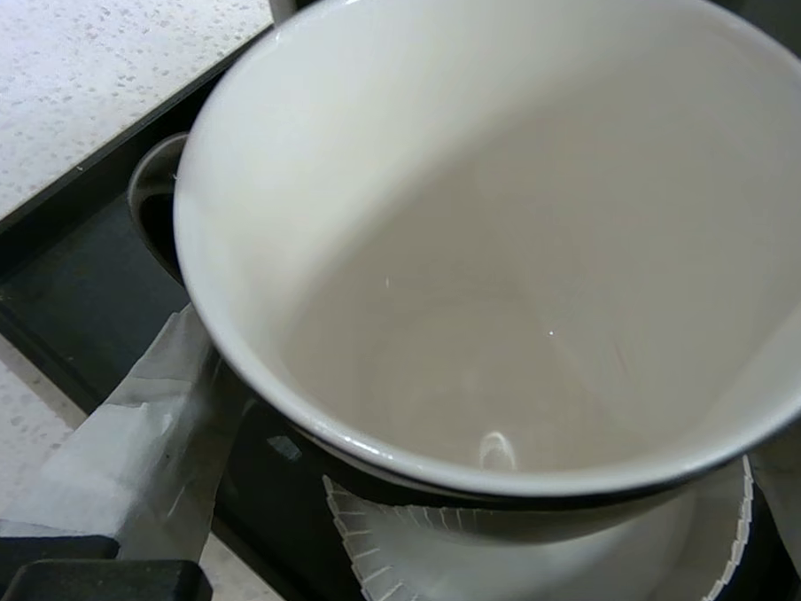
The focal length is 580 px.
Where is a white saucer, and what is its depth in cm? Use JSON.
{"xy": [645, 554], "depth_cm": 14.1}
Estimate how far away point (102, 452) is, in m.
0.086
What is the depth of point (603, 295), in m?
0.133
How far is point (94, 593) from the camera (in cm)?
6.7
